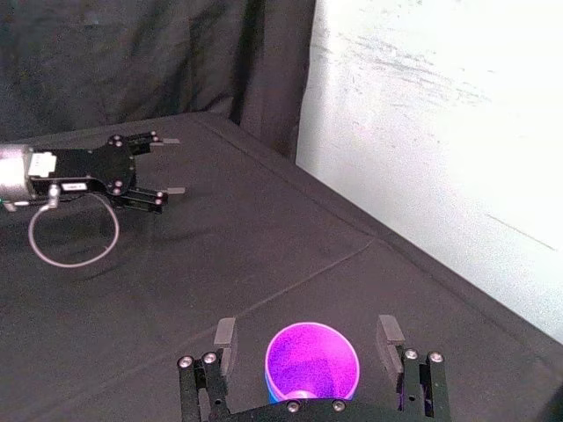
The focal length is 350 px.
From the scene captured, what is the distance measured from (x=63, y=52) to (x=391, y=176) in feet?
2.372

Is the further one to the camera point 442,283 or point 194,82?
point 194,82

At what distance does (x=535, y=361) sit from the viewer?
349 millimetres

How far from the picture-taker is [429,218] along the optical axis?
769 mm

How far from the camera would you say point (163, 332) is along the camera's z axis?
1.145 feet

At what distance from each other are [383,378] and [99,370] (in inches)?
10.28

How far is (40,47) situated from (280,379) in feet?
2.316

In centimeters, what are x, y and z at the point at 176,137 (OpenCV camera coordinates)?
(-22.9, -16.7, 73.0)

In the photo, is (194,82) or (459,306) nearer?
(459,306)

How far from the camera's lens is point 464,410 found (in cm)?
30.6

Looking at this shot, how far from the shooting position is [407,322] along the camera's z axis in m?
0.380

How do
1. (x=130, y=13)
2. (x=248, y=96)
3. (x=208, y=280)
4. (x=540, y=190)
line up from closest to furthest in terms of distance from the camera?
(x=208, y=280), (x=540, y=190), (x=130, y=13), (x=248, y=96)

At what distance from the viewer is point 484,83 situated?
593 millimetres

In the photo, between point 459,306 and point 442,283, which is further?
point 442,283

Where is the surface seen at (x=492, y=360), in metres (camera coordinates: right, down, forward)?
(0.210, 0.146, 0.348)

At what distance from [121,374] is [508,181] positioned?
0.650 metres

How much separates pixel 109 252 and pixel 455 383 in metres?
0.414

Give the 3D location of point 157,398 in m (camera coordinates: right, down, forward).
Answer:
(-0.109, 0.157, 0.295)

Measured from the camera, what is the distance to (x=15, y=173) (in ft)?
1.076

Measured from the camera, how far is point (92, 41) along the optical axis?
650 millimetres

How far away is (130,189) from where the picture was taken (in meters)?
0.362

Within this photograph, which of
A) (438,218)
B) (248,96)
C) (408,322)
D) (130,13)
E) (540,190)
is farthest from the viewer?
(248,96)

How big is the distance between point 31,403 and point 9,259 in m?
0.204
